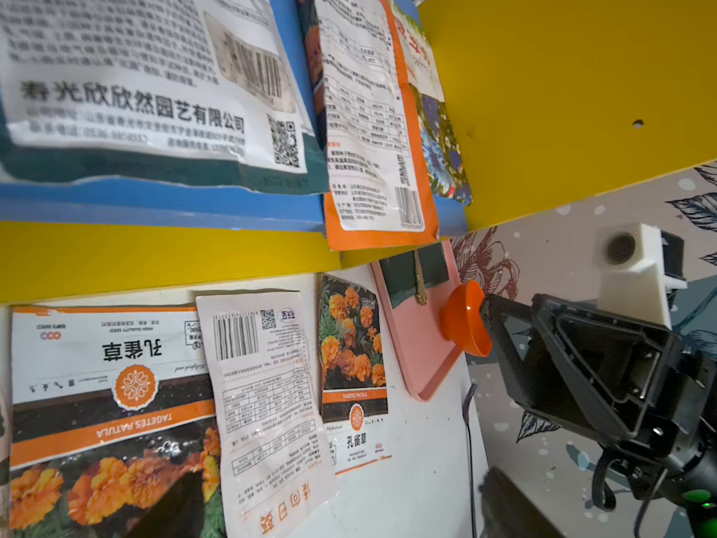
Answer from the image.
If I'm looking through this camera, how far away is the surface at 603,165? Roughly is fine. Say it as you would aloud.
eleven inches
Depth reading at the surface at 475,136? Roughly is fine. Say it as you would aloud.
thirteen inches
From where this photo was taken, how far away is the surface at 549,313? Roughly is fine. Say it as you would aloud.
eight inches
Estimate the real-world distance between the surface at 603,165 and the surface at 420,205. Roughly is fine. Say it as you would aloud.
six inches
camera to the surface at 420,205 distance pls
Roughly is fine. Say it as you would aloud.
ten inches
